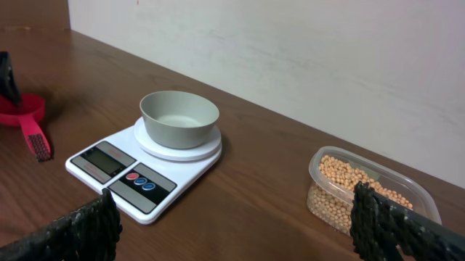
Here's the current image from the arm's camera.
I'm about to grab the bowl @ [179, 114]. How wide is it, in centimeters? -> roughly 10.9 centimeters
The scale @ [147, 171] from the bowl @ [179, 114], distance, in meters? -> roughly 0.128 meters
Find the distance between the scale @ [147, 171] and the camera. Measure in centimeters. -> roughly 32.1 centimeters
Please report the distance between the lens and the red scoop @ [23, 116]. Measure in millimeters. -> roughly 354 millimeters
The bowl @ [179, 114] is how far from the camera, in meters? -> roughly 0.415 meters
